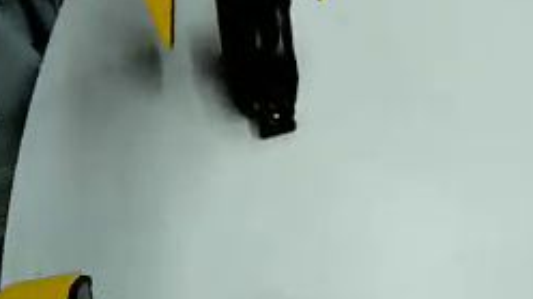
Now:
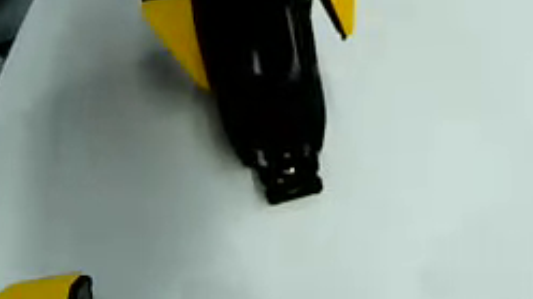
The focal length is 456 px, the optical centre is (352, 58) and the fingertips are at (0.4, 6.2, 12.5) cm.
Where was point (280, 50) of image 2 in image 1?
[272, 32]
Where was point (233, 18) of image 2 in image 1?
[243, 12]
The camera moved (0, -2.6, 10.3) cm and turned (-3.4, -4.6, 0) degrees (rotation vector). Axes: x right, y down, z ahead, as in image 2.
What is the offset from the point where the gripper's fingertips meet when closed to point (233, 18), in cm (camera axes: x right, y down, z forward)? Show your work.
Same point in image 1: (243, 12)
Lens distortion: small
With the camera's turn undone = (243, 12) rotated by (3.4, 4.6, 0) degrees = (280, -15)
Parallax in x = 280 − 233 = 47 px
Pixels from centre = 280 − 352 = -72 px
Depth = (focal length × move right − pixels from centre × move ahead) ÷ parallax = (456 × 0 − (-72) × 10.3) ÷ 47 = (0 − (-741.6)) ÷ 47 = 741.6 ÷ 47 = 15.8 cm
Right of the camera = (x − centre x) × depth ÷ focal length = (233 − 352) × 15.8 ÷ 456 = -4.1 cm
Down from the camera = (y − centre y) × depth ÷ focal length = (18 − 58) × 15.8 ÷ 456 = -1.4 cm
From the fingertips = (right, down, depth) − fingertips = (-4.1, -1.4, 15.8) − (0.4, 6.2, 12.5) = (-4.5, -7.6, 3.3) cm
Between the fingers? no
